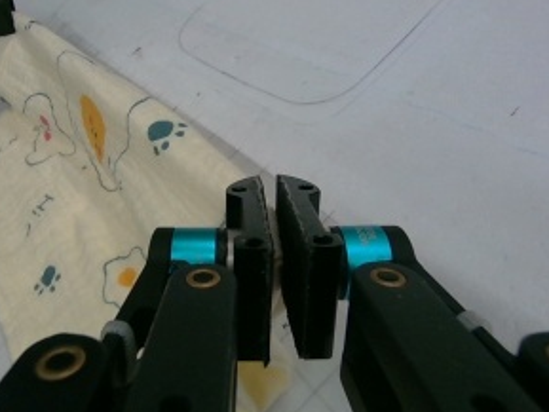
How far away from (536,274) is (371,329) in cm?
8.9

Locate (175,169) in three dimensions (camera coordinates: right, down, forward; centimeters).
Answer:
(-4.2, -1.5, 17.2)

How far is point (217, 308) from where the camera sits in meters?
0.062

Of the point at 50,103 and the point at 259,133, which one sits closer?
the point at 259,133

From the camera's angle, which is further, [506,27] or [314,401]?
[506,27]

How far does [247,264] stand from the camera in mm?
78

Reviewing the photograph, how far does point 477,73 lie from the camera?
172mm

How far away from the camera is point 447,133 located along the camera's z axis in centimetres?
16.3

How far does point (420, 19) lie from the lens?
0.196m

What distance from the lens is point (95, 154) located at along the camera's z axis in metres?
0.217

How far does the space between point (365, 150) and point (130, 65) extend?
17.8 centimetres

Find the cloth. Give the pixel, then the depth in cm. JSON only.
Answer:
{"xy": [71, 188], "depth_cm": 21.9}

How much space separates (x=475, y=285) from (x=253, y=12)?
0.625ft

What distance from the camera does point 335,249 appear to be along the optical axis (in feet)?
0.259

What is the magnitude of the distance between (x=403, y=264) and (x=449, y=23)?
0.494 feet

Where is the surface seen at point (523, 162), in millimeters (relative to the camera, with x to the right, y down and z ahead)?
(83, -15, 149)

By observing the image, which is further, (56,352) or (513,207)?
(513,207)

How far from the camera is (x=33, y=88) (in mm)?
255
